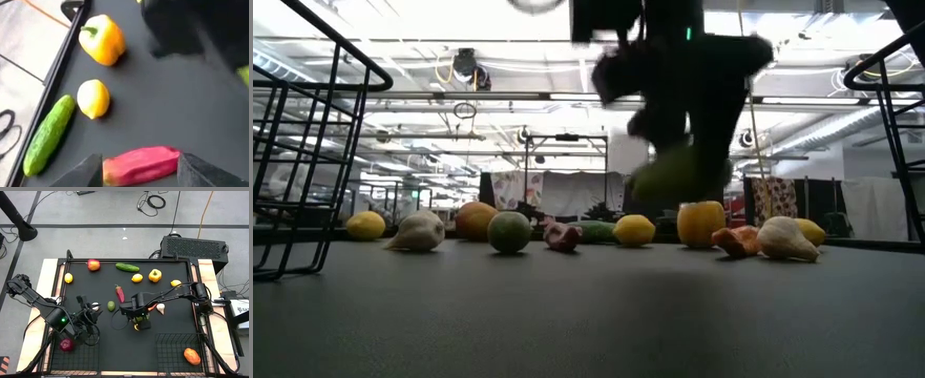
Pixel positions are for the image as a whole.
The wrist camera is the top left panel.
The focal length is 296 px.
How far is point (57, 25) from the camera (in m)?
2.704
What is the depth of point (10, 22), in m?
3.422
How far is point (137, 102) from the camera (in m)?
0.484
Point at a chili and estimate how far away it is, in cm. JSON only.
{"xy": [140, 164], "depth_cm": 38.9}
